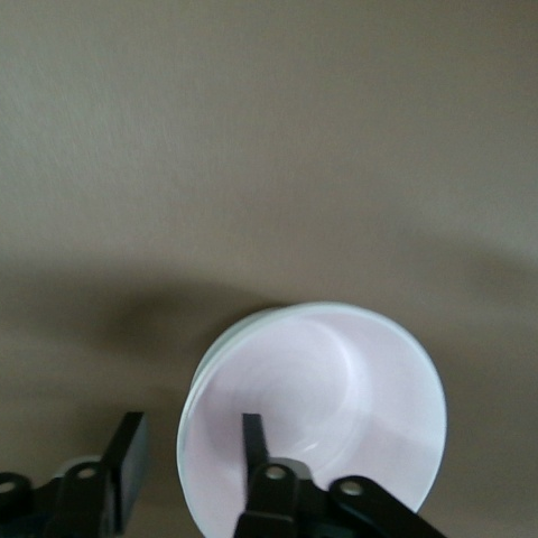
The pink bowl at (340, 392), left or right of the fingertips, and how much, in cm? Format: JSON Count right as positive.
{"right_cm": 7.2}
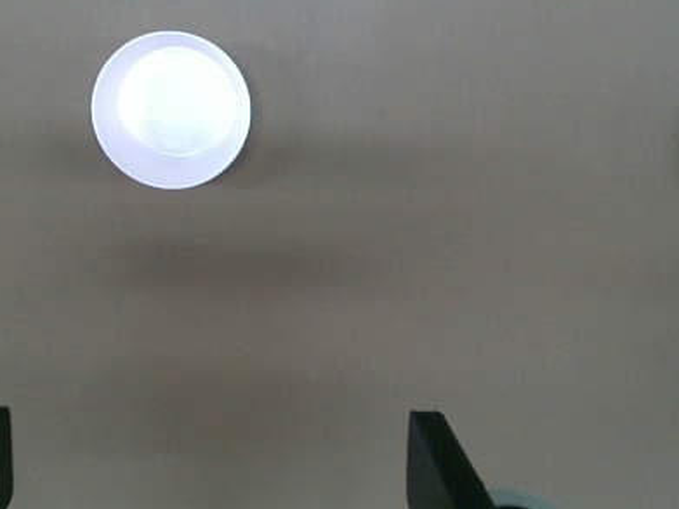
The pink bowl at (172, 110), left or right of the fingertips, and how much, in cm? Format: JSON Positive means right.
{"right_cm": -5.7}
